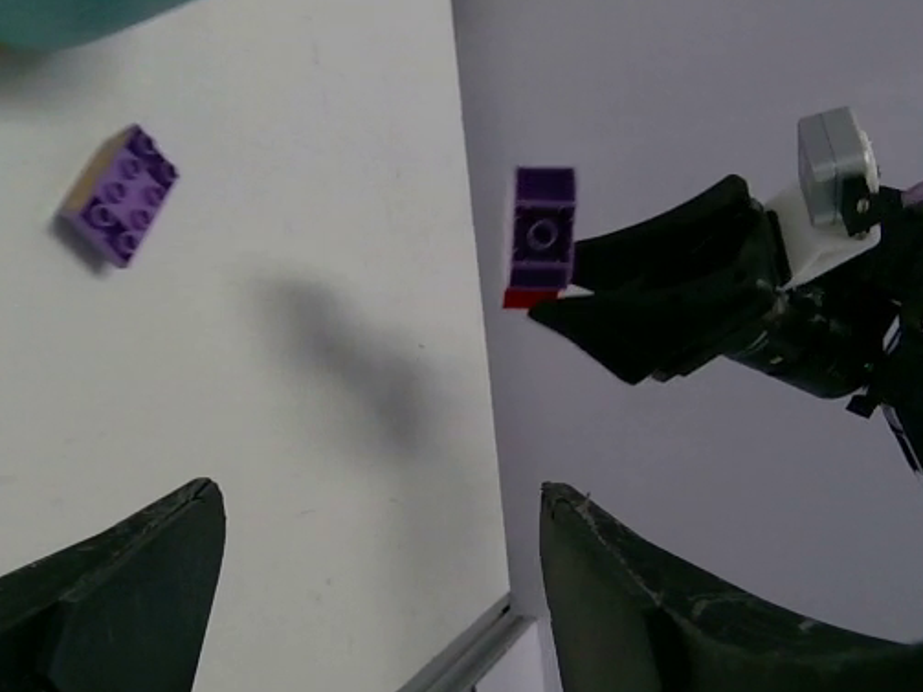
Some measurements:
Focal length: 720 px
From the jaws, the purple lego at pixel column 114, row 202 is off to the left as seen in the photo.
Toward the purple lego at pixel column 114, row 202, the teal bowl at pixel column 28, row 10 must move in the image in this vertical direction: down.
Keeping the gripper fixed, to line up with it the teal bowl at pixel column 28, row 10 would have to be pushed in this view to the right.
